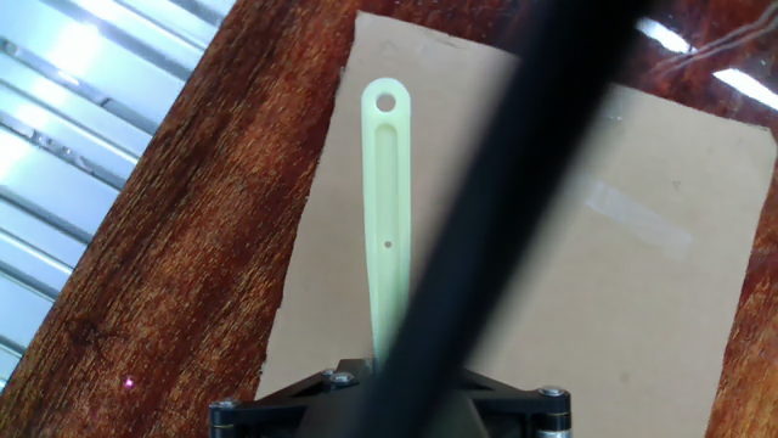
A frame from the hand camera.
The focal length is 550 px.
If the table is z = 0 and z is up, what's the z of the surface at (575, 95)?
0.0 cm
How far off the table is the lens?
35.0 cm
